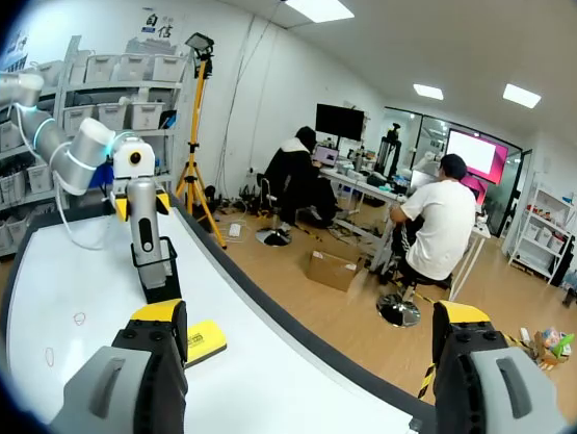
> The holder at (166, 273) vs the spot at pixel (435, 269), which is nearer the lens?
The holder at (166, 273).
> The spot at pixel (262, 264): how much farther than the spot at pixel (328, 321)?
0.50m.
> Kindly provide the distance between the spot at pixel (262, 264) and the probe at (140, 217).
1.59m.
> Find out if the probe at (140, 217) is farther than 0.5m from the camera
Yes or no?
No.
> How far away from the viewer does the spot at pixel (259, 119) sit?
2.85m.
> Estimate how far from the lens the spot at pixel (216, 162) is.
2.65m.
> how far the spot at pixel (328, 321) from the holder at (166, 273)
1.25m.
